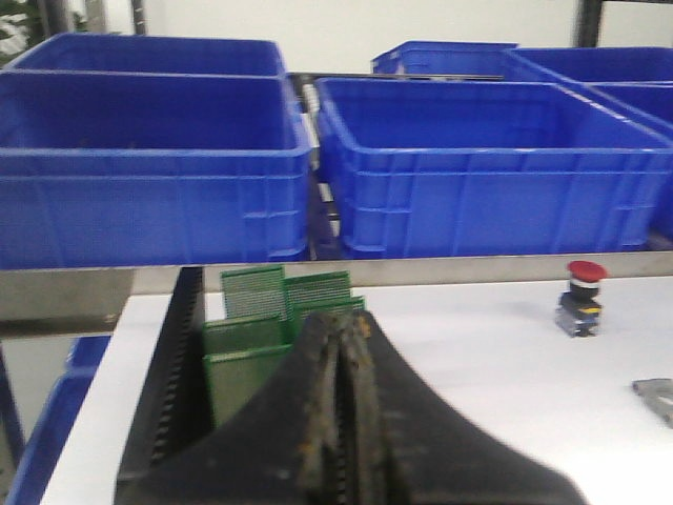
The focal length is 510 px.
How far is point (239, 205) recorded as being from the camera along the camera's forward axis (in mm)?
583

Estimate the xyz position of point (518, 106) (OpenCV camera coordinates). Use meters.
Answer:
(0.319, -0.215, 0.910)

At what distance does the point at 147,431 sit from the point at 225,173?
0.321m

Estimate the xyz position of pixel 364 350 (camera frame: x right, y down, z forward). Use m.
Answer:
(0.005, 0.024, 0.101)

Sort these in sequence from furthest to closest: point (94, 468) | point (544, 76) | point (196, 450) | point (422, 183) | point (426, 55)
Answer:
1. point (426, 55)
2. point (544, 76)
3. point (422, 183)
4. point (94, 468)
5. point (196, 450)

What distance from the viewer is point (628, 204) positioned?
0.665 metres

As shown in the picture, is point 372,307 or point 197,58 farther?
point 197,58

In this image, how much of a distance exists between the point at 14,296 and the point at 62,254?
0.248ft

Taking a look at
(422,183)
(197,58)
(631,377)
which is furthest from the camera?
(197,58)

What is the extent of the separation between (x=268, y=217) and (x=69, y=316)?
26.4 cm

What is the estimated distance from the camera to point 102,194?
0.551m

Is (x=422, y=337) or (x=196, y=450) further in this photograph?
(x=422, y=337)

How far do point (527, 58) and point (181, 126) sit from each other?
2.716 feet

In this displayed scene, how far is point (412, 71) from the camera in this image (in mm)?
1886

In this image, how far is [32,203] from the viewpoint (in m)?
0.546

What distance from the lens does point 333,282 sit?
457 millimetres

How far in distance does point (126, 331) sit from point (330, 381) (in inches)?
19.41

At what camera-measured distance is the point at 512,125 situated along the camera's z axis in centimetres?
92.3

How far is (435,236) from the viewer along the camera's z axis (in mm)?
648

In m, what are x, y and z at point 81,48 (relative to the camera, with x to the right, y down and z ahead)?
(-0.524, -0.369, 1.065)

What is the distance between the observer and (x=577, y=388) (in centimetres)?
48.1

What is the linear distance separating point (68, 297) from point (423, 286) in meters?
0.423

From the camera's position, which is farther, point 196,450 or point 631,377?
point 631,377
